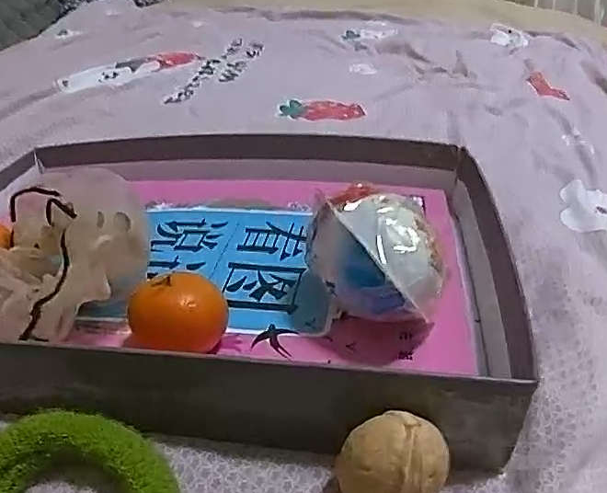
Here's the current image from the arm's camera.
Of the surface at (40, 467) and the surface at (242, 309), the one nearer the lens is the surface at (40, 467).
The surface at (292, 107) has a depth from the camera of 0.51 metres.
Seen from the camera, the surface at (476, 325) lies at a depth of 0.23 metres.
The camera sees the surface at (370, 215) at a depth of 0.21 metres.
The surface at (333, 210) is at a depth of 0.21 metres.
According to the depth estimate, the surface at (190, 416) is 0.18 metres from the camera.
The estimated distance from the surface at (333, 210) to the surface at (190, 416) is 0.09 metres.
